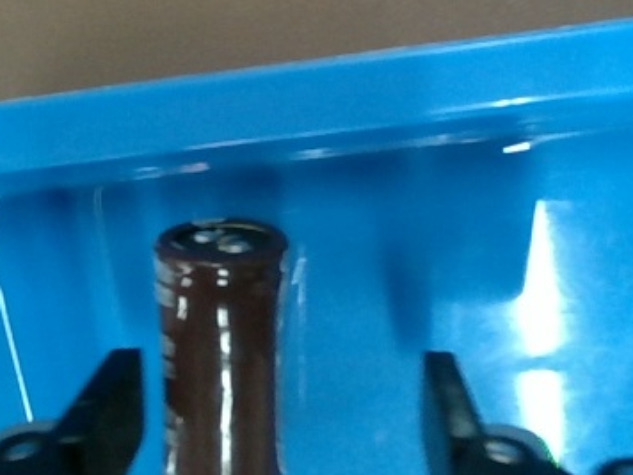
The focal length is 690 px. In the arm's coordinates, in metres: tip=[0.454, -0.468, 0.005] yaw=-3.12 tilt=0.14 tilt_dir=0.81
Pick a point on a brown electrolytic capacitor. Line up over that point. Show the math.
Brown electrolytic capacitor: pixel (221, 362)
Where the gripper would land: (280, 407)
Gap right in the picture: about -0.009 m
Gap up in the picture: about 0.020 m
Picture right, in the arm's axes = (cos(yaw), sin(yaw)) = (cos(-3.12), sin(-3.12)) = (-1.000, -0.022)
Picture up, in the arm's axes = (-sin(yaw), cos(yaw)) = (0.022, -1.000)
Move = gap right * picture right + gap up * picture up = -0.009 * (-1.000, -0.022) + 0.020 * (0.022, -1.000) = (0.009, -0.020) m
Goal = tip + move = (0.454, -0.468) + (0.009, -0.020) = (0.463, -0.488) m
Distance to move = sqrt(0.009^2 + (-0.020)^2) = 0.022 m
Already lined up (within 0.02 m)? 0.022 >= 0.02, so no
